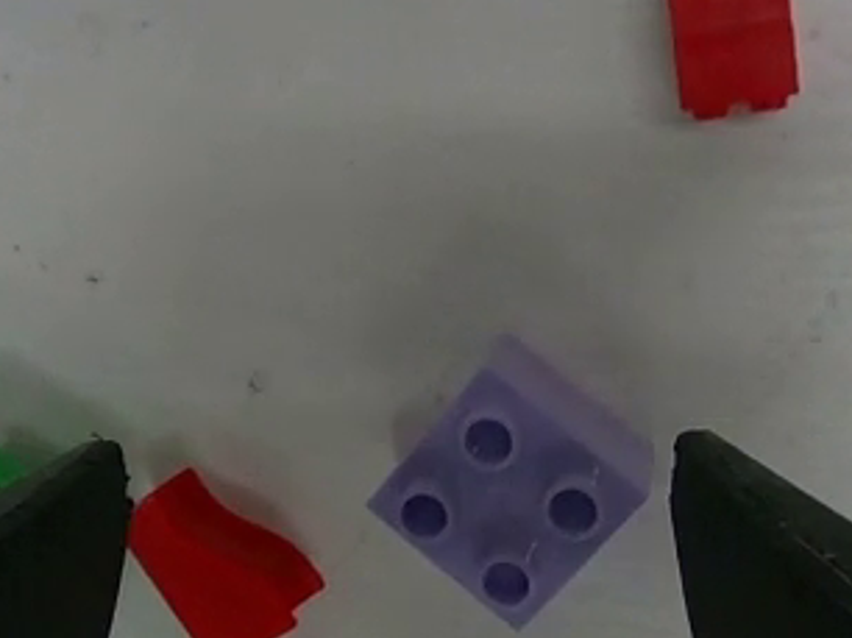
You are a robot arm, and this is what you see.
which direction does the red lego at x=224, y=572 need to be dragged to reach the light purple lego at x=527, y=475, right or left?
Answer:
right
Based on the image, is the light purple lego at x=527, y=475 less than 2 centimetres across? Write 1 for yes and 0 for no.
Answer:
0
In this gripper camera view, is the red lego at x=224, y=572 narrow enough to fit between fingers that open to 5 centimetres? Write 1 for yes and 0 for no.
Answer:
1
